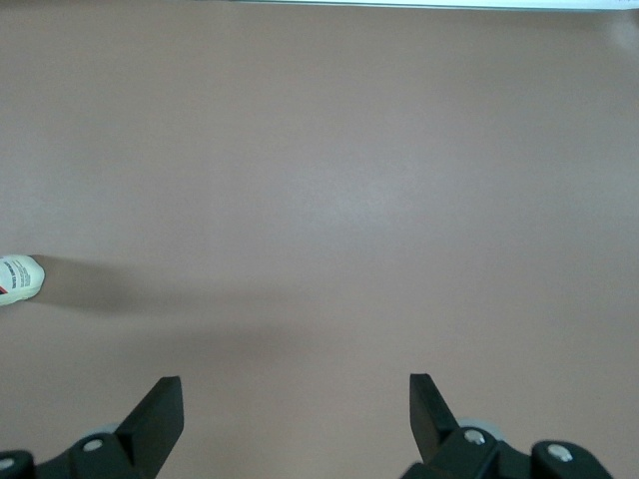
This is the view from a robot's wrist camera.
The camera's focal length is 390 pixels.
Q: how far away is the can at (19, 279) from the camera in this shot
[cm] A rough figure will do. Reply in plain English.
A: The can at (19, 279) sits 55 cm from the camera.
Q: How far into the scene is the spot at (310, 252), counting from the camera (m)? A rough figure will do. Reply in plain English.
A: From where the picture was taken, the spot at (310, 252) is about 0.63 m away.
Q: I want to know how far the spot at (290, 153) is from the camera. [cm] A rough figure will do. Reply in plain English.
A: Seen from the camera, the spot at (290, 153) lies at a depth of 62 cm.
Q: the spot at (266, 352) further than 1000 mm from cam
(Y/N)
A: N
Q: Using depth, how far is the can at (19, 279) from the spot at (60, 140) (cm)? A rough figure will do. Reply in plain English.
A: The distance separating the can at (19, 279) and the spot at (60, 140) is roughly 22 cm.
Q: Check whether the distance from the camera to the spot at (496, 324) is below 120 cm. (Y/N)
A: Y
